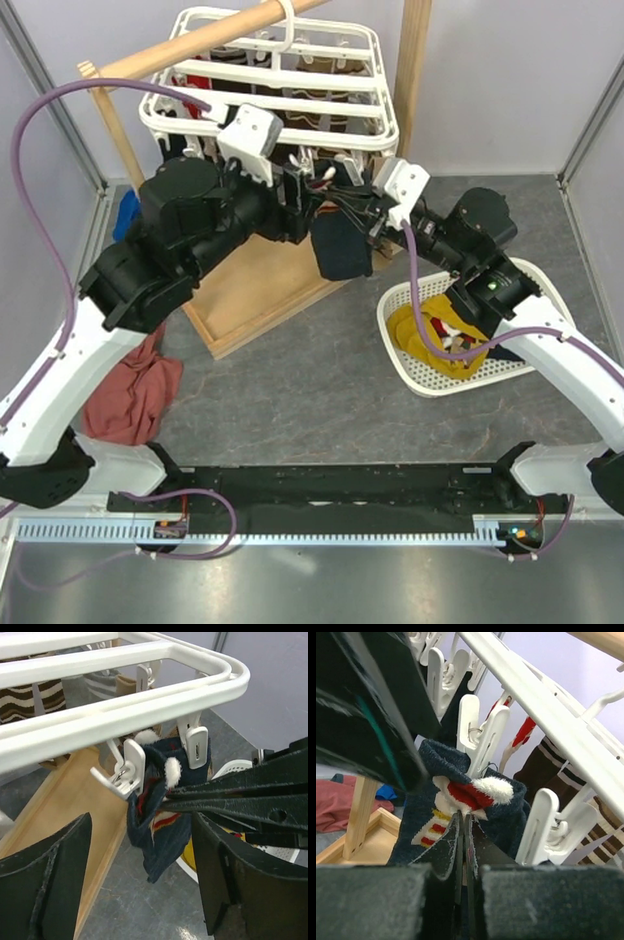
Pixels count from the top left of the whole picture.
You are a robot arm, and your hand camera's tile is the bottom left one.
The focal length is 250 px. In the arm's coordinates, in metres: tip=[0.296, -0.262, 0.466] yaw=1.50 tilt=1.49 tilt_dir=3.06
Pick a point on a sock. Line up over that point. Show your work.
Sock: pixel (166, 831)
Where the gripper would land: (130, 922)
Error right in the image ≈ 0.026 m
Error up in the image ≈ 0.027 m
Image right, in the arm's axes = (cos(yaw), sin(yaw)) = (cos(1.50), sin(1.50)) = (0.071, 0.997)
Image up, in the arm's axes = (-sin(yaw), cos(yaw)) = (-0.997, 0.071)
Move = error right × image right + error up × image up = 0.026 × (0.071, 0.997) + 0.027 × (-0.997, 0.071) = (-0.025, 0.028) m
Goal = tip + move = (0.296, -0.262) + (-0.025, 0.028) = (0.271, -0.234) m
Distance to move = √((-0.025)² + 0.028²) = 0.038 m
Already lined up (within 0.02 m)? 0.038 ≥ 0.02, so no
